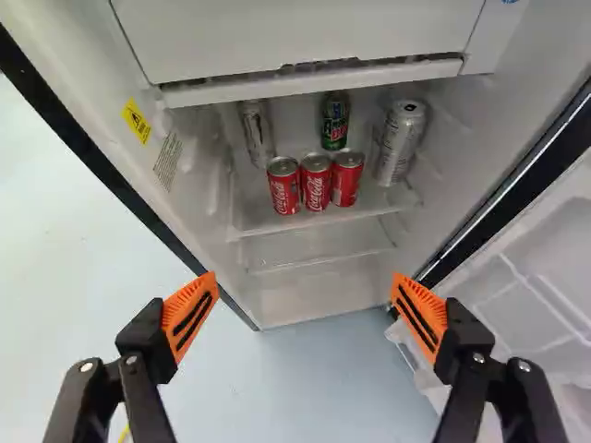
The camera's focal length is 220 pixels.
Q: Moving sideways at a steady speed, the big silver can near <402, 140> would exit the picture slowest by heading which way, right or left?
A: Left.
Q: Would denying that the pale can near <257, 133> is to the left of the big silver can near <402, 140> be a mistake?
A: Yes.
